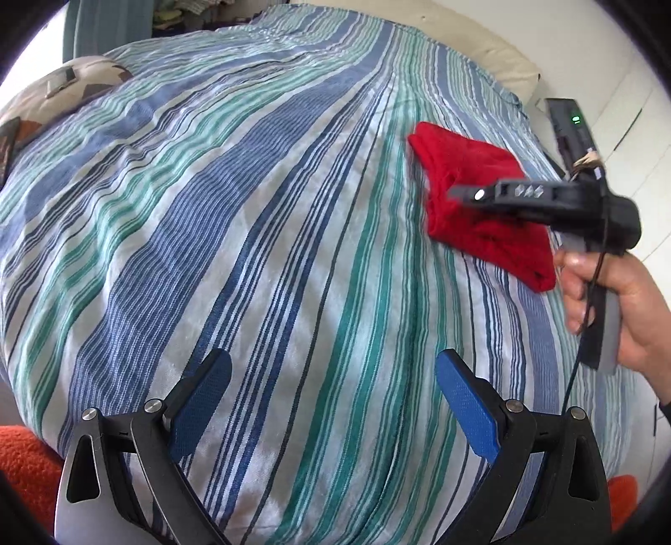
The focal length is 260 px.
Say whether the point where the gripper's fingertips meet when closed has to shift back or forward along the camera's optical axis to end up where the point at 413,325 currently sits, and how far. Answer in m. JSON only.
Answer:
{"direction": "forward", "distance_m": 0.028}

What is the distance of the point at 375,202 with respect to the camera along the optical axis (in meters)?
0.21

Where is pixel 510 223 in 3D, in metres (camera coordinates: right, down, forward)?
(0.180, -0.056, 0.214)

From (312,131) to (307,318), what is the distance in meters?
0.21

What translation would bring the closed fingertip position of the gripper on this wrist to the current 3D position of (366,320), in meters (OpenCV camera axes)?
(0.020, -0.010, 0.021)

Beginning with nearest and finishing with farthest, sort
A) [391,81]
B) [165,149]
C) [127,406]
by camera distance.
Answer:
[127,406] → [165,149] → [391,81]

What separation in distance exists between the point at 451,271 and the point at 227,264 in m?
0.17

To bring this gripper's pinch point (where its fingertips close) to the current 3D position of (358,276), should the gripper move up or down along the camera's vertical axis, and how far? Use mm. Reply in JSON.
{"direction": "up", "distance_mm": 36}

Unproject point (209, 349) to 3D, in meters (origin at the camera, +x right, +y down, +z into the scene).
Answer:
(-0.062, 0.036, 0.118)

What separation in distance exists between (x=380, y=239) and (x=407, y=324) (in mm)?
68

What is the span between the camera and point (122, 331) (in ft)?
0.34

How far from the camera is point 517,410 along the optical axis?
0.06m

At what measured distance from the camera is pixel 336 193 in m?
0.20

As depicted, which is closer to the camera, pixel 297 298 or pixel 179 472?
pixel 179 472

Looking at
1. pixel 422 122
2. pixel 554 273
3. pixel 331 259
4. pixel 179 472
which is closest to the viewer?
pixel 179 472

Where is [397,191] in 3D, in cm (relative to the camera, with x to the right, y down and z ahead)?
(6.2, -8.1, 22.9)

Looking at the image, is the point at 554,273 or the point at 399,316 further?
the point at 554,273

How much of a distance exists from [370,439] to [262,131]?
271mm

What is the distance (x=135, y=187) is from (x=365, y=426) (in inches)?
9.26

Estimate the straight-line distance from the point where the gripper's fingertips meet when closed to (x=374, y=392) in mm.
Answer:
36

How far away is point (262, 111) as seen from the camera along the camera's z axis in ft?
0.81

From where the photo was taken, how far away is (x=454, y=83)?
83.9 cm

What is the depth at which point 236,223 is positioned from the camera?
0.16 metres

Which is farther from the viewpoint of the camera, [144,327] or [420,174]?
[420,174]

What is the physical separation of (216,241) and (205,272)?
0.075 ft

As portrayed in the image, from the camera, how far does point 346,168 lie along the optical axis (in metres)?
0.22

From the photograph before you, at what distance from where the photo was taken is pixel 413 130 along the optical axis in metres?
0.33
